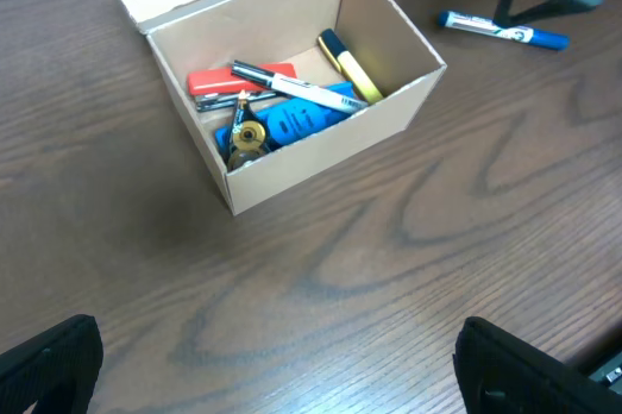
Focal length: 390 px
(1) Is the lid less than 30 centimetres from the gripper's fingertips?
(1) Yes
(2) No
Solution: 2
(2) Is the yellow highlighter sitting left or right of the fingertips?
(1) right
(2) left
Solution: 1
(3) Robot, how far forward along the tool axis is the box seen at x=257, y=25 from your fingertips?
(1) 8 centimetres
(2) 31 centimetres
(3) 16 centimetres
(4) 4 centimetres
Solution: 2
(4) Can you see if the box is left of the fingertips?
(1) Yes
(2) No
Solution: 1
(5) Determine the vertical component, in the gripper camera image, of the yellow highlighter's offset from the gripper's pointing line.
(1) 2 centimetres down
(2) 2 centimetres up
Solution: 2
